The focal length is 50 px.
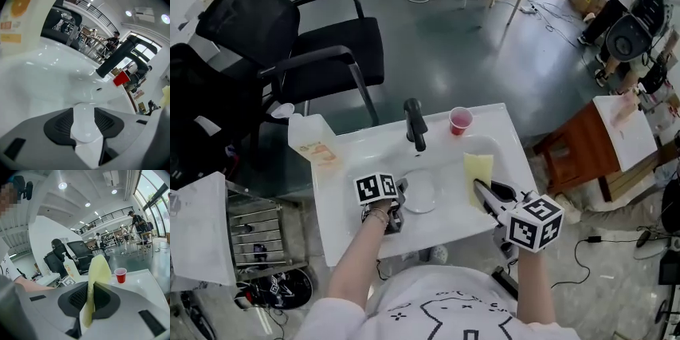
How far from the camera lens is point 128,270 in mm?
866

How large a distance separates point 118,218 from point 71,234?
492.4 centimetres

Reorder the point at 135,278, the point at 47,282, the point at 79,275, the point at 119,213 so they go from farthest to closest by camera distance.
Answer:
the point at 119,213 → the point at 47,282 → the point at 79,275 → the point at 135,278

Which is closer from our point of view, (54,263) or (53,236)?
(54,263)

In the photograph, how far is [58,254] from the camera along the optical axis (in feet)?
3.58

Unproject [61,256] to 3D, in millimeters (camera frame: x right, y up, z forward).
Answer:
(-523, -31, 1083)

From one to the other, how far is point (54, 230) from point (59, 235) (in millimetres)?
401

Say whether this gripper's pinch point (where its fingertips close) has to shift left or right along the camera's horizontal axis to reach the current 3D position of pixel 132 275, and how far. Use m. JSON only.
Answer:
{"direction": "right", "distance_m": 0.308}

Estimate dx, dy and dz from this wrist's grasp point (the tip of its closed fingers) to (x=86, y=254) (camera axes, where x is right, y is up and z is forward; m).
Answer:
(0.017, 0.074, 0.936)

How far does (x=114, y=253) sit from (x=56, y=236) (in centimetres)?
335.1

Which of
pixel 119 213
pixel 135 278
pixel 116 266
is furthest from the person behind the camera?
pixel 119 213

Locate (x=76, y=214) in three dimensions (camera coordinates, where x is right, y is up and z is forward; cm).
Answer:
(-117.7, 489.4, 514.8)

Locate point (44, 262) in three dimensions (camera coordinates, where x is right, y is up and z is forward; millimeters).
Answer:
(-1335, -231, 1436)

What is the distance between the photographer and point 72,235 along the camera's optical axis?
152.23 inches

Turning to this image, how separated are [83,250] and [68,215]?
6643mm

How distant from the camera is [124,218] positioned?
3.56 metres

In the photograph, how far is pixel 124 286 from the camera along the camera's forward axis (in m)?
0.20

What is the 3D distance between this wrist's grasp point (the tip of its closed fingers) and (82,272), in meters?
1.38

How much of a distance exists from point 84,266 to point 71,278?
2.047ft

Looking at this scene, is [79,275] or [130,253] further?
[130,253]

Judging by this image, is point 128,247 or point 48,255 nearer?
point 48,255

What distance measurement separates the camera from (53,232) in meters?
2.51

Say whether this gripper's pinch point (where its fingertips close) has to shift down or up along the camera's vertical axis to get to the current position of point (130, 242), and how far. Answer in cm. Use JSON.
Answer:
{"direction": "up", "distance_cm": 51.7}

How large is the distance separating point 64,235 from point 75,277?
10.866 feet

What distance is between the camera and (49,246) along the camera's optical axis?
2090 millimetres

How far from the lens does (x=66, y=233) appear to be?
3.39 metres

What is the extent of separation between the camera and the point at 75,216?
5357mm
